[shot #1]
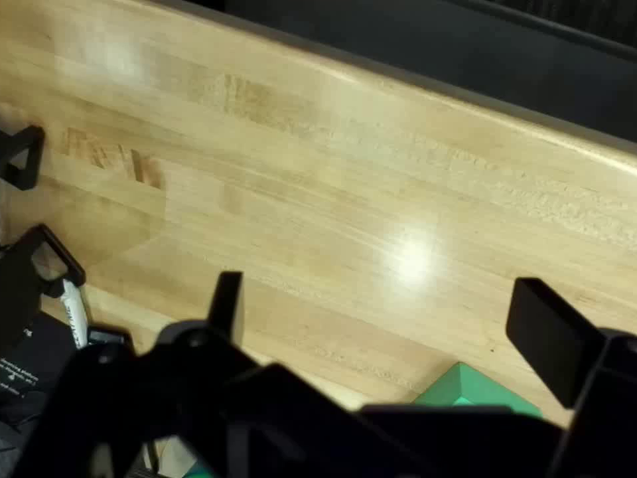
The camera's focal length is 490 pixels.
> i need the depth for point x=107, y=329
It's 474 mm away.
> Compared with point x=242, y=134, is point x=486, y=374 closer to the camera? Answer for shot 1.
Nope.
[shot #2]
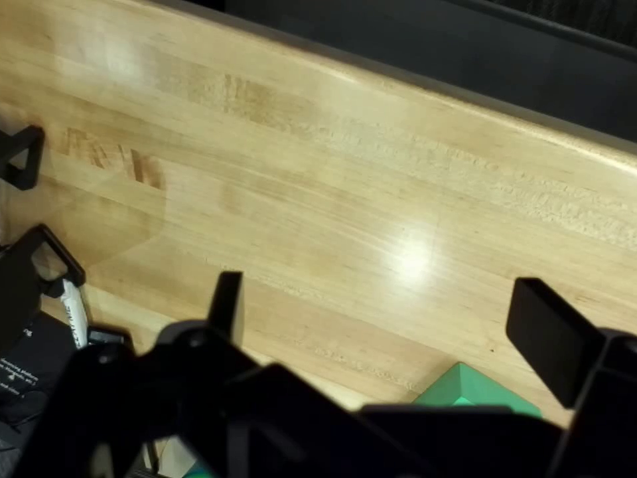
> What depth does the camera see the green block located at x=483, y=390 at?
The depth is 376 mm.
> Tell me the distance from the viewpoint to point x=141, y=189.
Looks like 380 mm.
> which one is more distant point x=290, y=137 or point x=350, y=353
I think point x=350, y=353.
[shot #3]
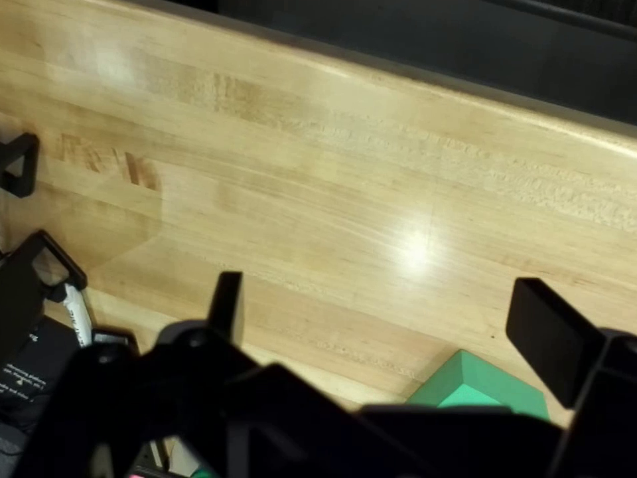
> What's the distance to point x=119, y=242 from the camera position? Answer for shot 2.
Its depth is about 414 mm.
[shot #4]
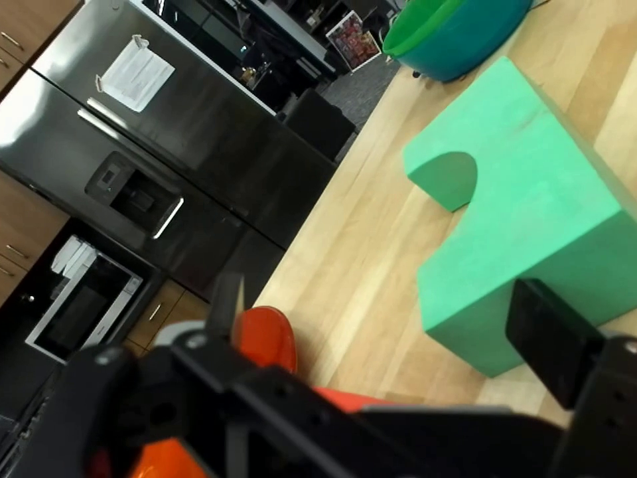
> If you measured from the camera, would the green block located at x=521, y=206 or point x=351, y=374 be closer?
Closer: the green block located at x=521, y=206
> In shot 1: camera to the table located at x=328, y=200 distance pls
Looks like 347 mm.
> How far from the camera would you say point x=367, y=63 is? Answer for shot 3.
Close to 304 mm.
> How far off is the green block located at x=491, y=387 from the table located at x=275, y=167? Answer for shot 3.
Estimated: 228 mm.
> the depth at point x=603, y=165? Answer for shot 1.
296 mm or so.
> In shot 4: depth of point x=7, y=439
Close to 1991 mm.
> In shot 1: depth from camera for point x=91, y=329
Roughly 472 mm from the viewpoint.
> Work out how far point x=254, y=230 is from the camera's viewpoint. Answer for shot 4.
The camera is 2043 mm from point x=254, y=230.
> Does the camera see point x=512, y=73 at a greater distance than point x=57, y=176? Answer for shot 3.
Yep.
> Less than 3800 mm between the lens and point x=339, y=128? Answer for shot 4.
Yep.
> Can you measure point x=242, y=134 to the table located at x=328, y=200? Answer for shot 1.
It comes to 75 mm.
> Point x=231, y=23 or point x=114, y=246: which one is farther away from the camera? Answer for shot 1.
Looks like point x=114, y=246.
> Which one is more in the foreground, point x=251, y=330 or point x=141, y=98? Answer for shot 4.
Point x=251, y=330, by the look of it.
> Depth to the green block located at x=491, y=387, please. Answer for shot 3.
Estimated at 370 mm.
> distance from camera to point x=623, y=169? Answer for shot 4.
It's 207 mm away.
